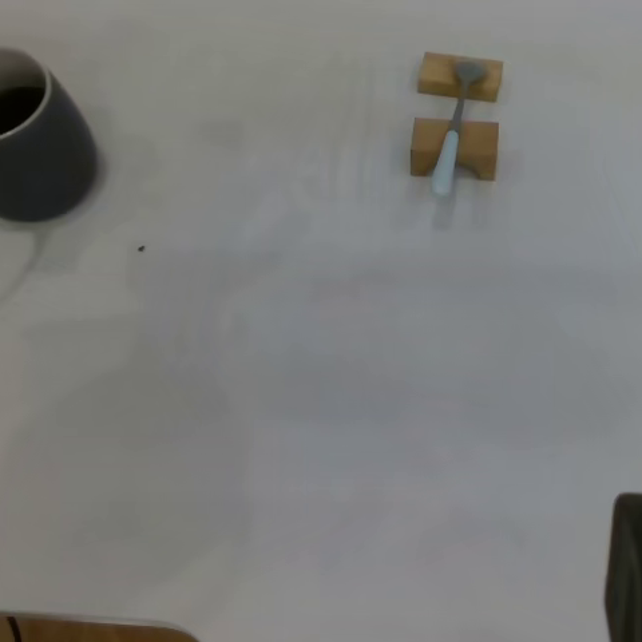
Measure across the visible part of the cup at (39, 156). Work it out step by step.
True span ≈ 10.2 cm
Opposite edges: (39, 63), (39, 221)
Span in the image = 221 - 63 = 158 px
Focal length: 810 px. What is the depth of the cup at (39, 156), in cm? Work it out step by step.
Depth = focal length × true span / span in the image = 810 × 10.2 / 158 = 52.3 cm
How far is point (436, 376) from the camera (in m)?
0.507
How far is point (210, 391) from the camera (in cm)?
50.4
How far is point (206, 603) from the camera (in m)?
0.444
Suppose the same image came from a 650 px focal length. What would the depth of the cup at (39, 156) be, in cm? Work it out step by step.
Depth = focal length × true span / span in the image = 650 × 10.2 / 158 = 42.0 cm
